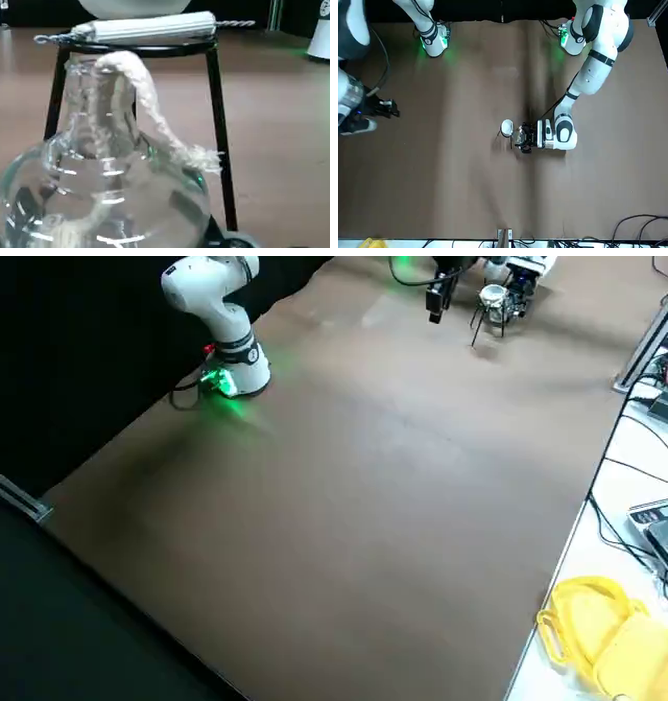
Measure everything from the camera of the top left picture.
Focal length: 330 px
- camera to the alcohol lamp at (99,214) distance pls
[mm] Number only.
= 102
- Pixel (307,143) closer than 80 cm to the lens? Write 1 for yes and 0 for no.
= 1
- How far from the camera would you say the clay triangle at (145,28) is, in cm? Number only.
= 13.6
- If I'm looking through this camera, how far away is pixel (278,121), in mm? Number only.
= 421
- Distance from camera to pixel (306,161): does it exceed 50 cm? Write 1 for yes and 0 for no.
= 0
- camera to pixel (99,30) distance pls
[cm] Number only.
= 13.0
